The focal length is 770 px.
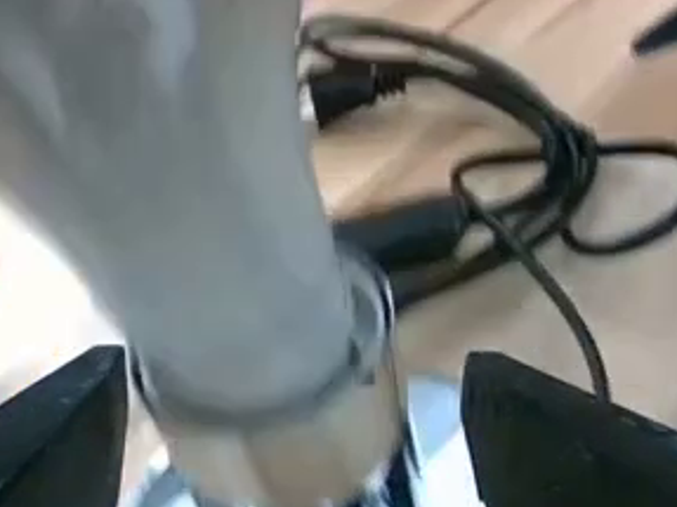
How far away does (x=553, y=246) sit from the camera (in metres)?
0.261

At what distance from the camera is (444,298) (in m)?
0.244

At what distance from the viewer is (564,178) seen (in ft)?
0.880

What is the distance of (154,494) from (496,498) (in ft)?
0.358

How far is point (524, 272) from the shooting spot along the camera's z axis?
252mm

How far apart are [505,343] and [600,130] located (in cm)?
12.2

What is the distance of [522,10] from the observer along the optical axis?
0.415 m

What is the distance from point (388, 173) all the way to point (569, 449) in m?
0.235

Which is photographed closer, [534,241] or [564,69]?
[534,241]

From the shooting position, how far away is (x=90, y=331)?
9.41 inches

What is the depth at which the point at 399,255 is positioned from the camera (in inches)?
9.20

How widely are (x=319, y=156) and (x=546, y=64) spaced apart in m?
0.114

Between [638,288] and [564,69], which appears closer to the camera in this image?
[638,288]

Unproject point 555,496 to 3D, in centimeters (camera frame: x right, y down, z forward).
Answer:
(2.2, 2.5, 8.4)

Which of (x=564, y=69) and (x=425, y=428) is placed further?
(x=564, y=69)

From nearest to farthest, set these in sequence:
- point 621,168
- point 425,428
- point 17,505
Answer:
point 17,505 < point 425,428 < point 621,168

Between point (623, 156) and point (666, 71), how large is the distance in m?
0.071

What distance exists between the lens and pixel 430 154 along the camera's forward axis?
1.044 ft

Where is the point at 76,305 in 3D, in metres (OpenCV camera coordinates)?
(-0.090, 0.018, 0.252)

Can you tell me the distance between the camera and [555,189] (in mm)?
266

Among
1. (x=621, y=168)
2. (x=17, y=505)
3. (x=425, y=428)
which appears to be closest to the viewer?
(x=17, y=505)

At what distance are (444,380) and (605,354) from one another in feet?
0.142

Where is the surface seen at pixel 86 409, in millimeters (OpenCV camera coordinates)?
(-28, 17, 82)
